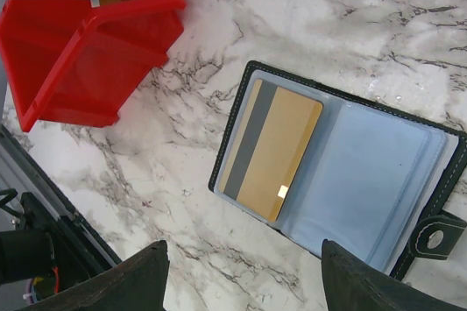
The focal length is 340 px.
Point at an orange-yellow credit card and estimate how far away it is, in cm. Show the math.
Position in the image: (280, 117)
Edges: (242, 204), (290, 90)
Size in the image = √((290 - 242)² + (204 - 90)²) = 124 px
True size ≈ 8.5 cm
Distance from the camera = focal length · true size / size in the image = 340 · 8.5 / 124 = 23.3 cm
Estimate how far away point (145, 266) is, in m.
0.119
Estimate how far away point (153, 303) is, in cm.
12.6
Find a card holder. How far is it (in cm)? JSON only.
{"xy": [330, 164], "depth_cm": 21.4}
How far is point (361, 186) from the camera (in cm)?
20.4
